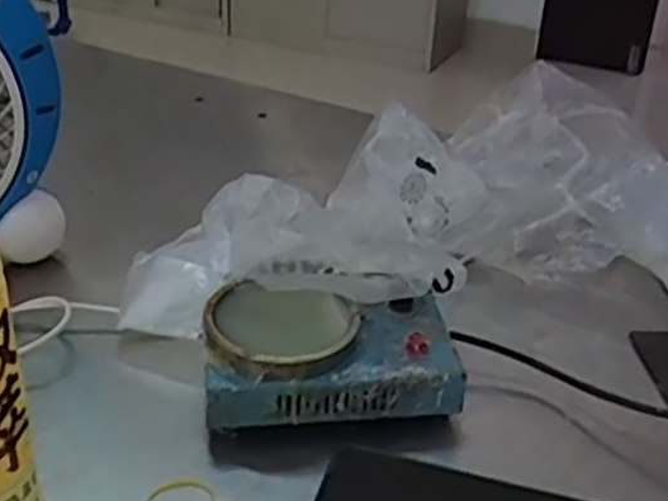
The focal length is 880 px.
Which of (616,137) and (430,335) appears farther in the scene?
(616,137)

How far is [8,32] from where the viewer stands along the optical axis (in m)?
0.59

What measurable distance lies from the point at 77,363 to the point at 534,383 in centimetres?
29.7

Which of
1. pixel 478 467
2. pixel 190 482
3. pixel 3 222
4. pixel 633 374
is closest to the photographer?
pixel 190 482

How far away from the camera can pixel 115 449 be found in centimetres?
52.5

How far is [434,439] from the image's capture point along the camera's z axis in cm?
52.4

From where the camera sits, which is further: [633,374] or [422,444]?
[633,374]

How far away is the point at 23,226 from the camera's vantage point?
64.7 cm

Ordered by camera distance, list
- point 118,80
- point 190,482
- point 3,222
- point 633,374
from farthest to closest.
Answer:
point 118,80 > point 3,222 > point 633,374 > point 190,482

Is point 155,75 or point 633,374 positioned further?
point 155,75

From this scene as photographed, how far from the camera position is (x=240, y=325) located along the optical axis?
1.816ft

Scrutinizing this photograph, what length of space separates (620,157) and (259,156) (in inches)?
16.11

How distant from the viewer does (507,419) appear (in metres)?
0.58

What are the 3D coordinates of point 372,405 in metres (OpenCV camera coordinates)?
(0.022, 0.090, 0.511)

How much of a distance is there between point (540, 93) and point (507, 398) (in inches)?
10.11

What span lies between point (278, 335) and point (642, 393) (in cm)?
23.9

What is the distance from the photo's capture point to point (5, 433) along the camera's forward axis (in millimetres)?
369

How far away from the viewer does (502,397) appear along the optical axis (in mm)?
577

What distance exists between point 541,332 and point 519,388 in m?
0.08

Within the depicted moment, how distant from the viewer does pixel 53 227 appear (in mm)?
652

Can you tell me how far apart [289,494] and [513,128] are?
1.198 ft

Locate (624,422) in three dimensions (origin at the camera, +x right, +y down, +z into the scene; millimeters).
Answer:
(175, 104, 535)

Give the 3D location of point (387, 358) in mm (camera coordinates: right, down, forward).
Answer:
(31, 64, 518)
